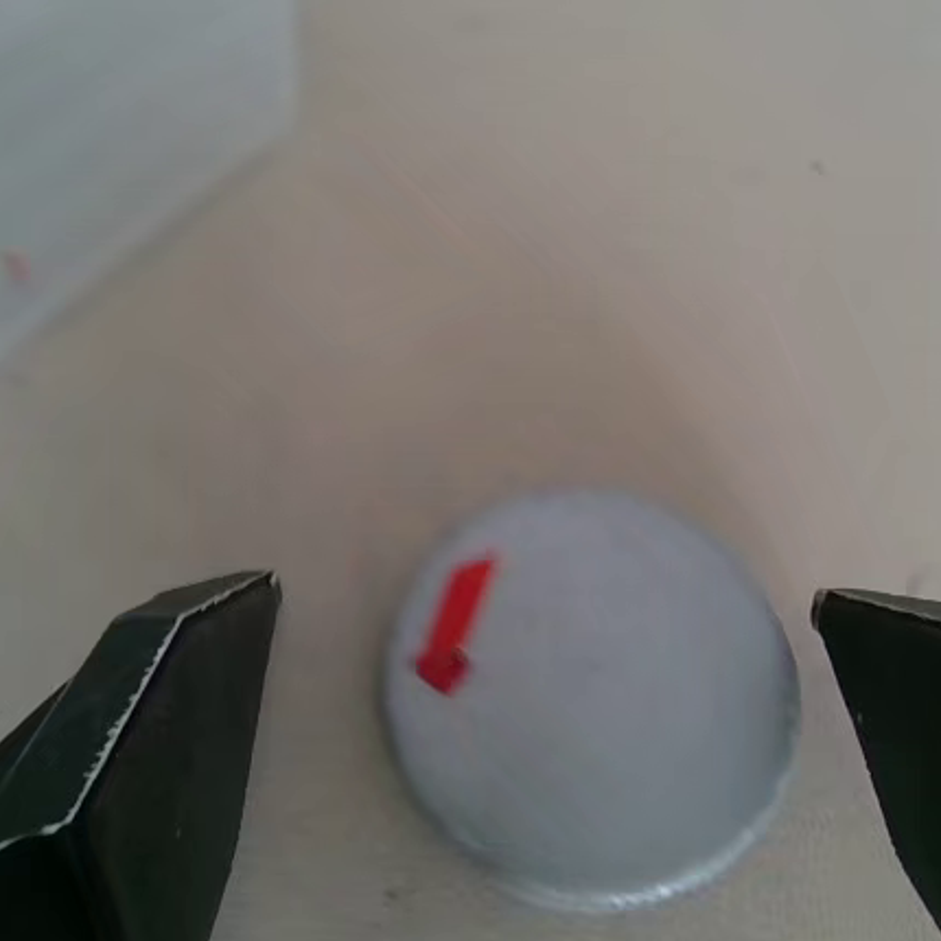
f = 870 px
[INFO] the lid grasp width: 5.0 cm
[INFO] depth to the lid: 10.0 cm
